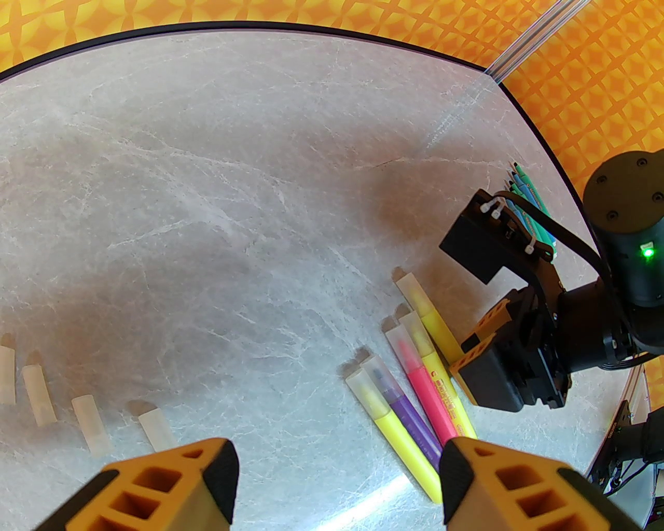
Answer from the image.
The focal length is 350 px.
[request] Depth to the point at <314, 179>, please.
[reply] Approx. 28.4 centimetres
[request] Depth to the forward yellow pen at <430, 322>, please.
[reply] Approx. 26.8 centimetres
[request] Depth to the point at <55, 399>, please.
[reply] Approx. 14.8 centimetres
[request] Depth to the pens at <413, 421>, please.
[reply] Approx. 22.8 centimetres
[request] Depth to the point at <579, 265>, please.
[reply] Approx. 45.7 centimetres
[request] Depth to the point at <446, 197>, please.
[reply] Approx. 34.9 centimetres
